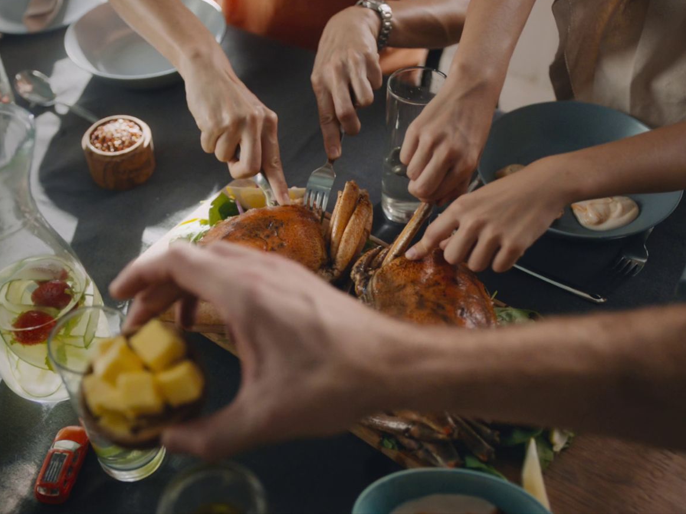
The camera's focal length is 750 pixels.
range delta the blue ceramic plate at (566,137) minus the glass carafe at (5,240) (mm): 258
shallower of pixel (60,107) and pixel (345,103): pixel (345,103)
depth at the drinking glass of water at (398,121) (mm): 720
